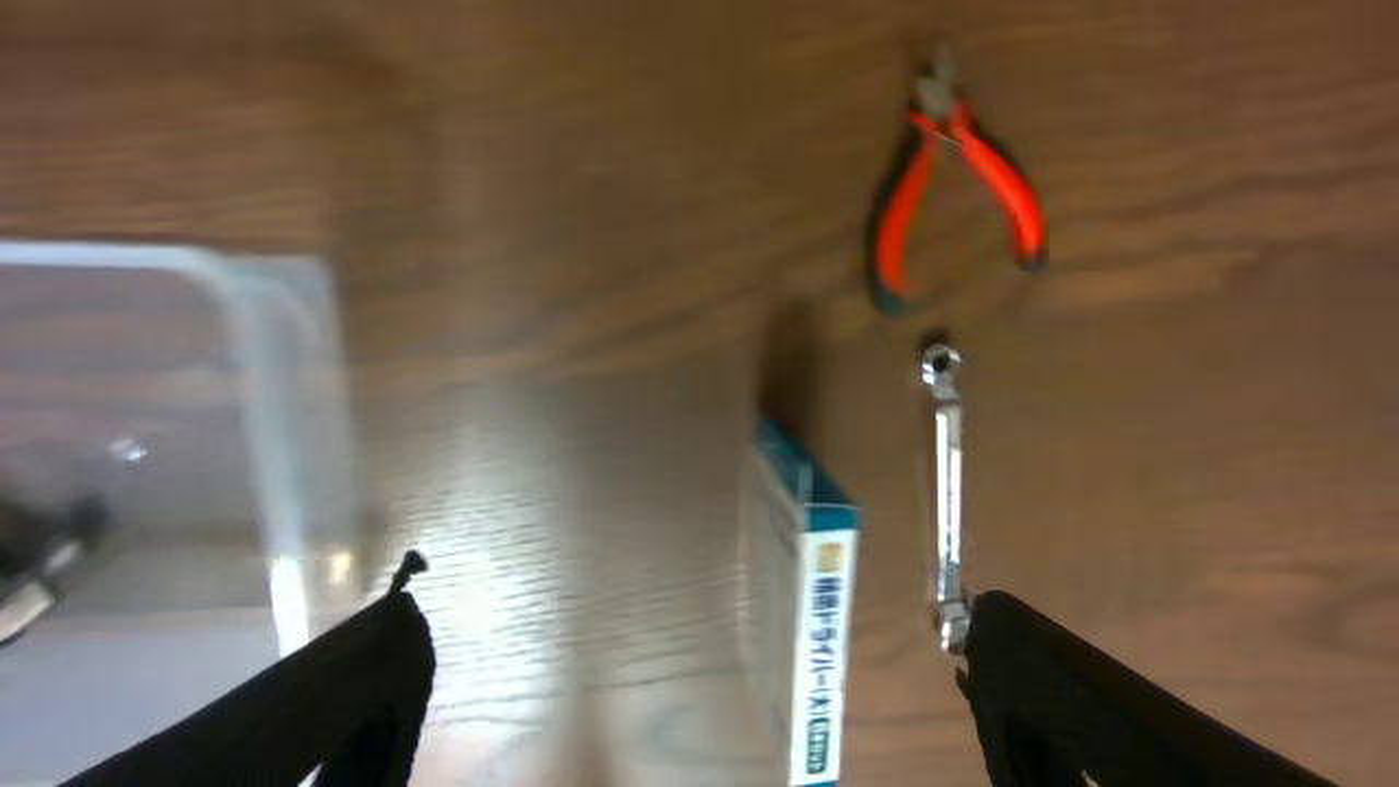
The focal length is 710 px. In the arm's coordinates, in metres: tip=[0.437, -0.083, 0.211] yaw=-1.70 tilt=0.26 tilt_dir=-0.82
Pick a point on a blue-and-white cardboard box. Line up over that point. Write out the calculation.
Blue-and-white cardboard box: pixel (814, 635)
Going straight down, the gripper lands at: (612, 355)
Offset right in the image ≈ 0.071 m
Offset up in the image ≈ -0.097 m
Image right, in the arm's axes = (cos(yaw), sin(yaw)) = (cos(-1.70), sin(-1.70)) = (-0.129, -0.992)
Image up, in the arm's axes = (-sin(yaw), cos(yaw)) = (0.992, -0.129)
Move = offset right × image right + offset up × image up = 0.071 × (-0.129, -0.992) + (-0.097) × (0.992, -0.129) = (-0.105, -0.058) m
Target = tip + move = (0.437, -0.083) + (-0.105, -0.058) = (0.332, -0.141) m
Distance to move = √((-0.105)² + (-0.058)²) = 0.120 m
Lined up already (within 0.02 m)? 0.120 ≥ 0.02, so no
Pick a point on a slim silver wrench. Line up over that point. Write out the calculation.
Slim silver wrench: pixel (943, 492)
Going straight down, the gripper lands at: (612, 355)
Offset right in the image ≈ 0.156 m
Offset up in the image ≈ -0.069 m
Image right, in the arm's axes = (cos(yaw), sin(yaw)) = (cos(-1.70), sin(-1.70)) = (-0.129, -0.992)
Image up, in the arm's axes = (-sin(yaw), cos(yaw)) = (0.992, -0.129)
Move = offset right × image right + offset up × image up = 0.156 × (-0.129, -0.992) + (-0.069) × (0.992, -0.129) = (-0.089, -0.146) m
Target = tip + move = (0.437, -0.083) + (-0.089, -0.146) = (0.348, -0.229) m
Distance to move = √((-0.089)² + (-0.146)²) = 0.171 m
Lined up already (within 0.02 m)? 0.171 ≥ 0.02, so no
